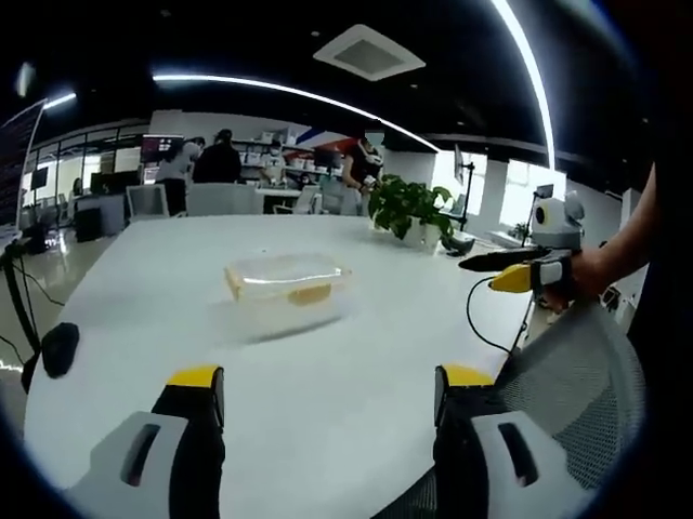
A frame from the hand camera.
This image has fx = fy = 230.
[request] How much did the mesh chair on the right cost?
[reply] I can't tell from the photo.
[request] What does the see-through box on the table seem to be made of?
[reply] Clear plastic.
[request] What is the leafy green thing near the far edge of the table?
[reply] It is a potted plant.
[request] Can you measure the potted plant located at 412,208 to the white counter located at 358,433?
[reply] around 31.0 inches
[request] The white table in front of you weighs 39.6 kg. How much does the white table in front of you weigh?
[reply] 39.6 kg.
